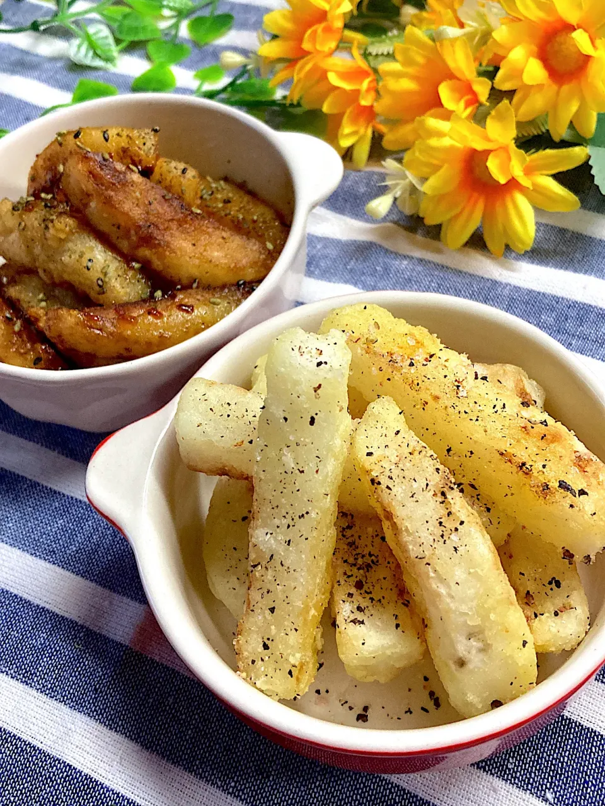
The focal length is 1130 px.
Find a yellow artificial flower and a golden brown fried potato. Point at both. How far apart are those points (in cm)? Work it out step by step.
Yellow artificial flower: at (489, 181), depth ~ 37.1 cm
Golden brown fried potato: at (444, 566), depth ~ 24.0 cm
Difference across the image ~ 11.1 cm
Depth difference = 37.1 - 24.0 = 13.1 cm
Distance = sqrt(difference across the image**2 + depth difference**2) = sqrt(11.1**2 + 13.1**2) = 17.2 cm
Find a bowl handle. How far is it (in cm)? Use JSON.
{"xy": [124, 469], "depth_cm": 27.6}
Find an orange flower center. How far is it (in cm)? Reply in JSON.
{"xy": [564, 54], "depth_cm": 35.6}
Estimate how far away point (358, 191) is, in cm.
42.2
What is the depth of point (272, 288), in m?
0.318
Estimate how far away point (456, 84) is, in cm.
37.2
